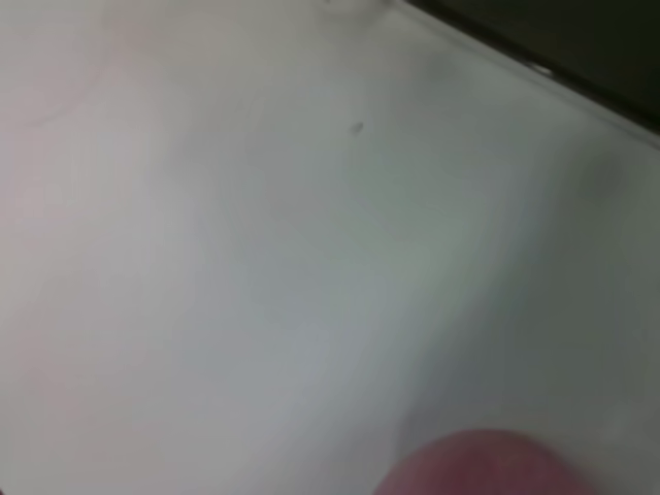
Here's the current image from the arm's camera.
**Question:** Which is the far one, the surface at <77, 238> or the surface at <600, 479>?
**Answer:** surface at <77, 238>

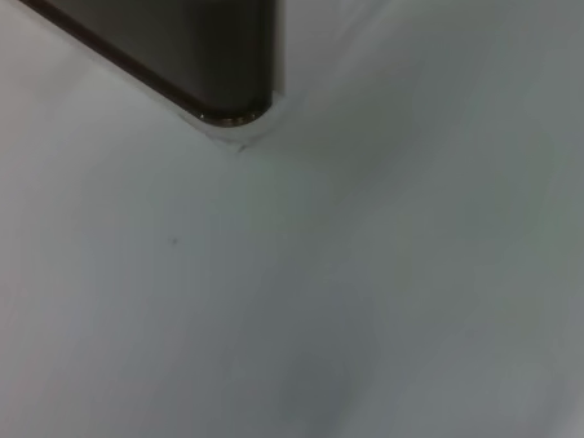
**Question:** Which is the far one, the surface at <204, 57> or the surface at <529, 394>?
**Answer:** surface at <529, 394>

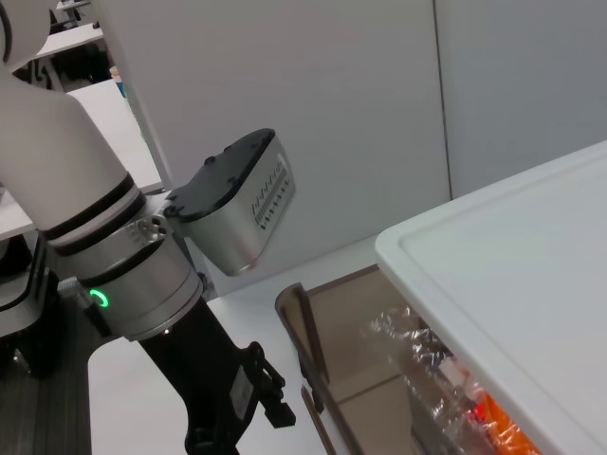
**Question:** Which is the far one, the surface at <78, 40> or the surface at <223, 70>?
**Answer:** surface at <78, 40>

